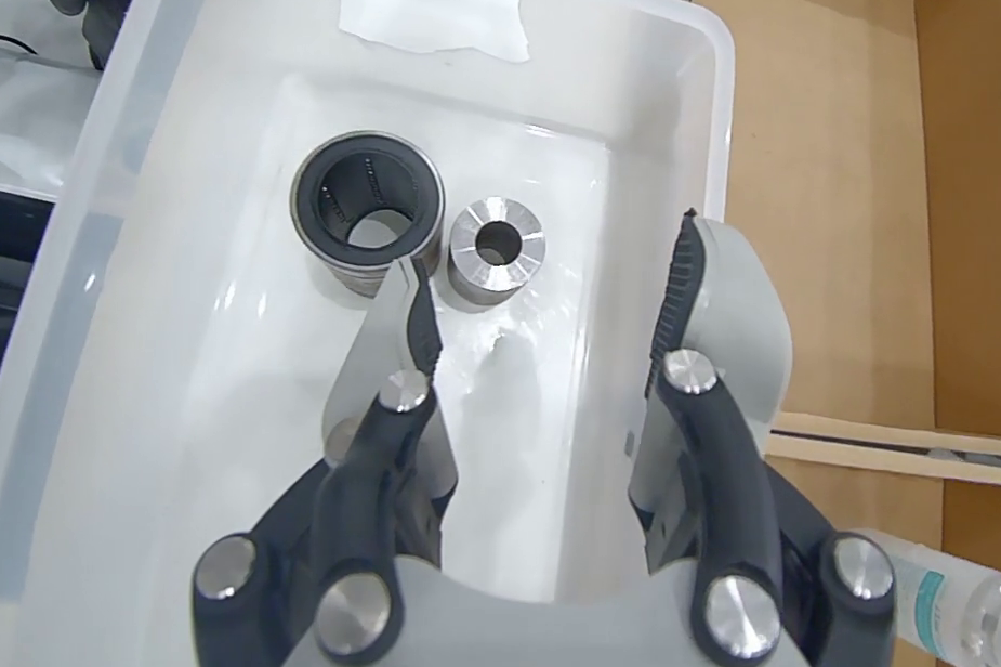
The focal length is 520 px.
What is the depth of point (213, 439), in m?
0.21
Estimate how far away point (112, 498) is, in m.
0.20
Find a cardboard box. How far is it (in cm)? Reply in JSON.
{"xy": [829, 165], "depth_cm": 31.6}
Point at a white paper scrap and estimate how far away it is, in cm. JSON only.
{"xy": [433, 11], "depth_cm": 20.6}
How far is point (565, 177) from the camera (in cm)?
27.6
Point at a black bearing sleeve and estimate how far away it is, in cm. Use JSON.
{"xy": [366, 209], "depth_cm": 23.3}
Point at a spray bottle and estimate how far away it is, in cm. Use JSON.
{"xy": [990, 618], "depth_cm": 17.2}
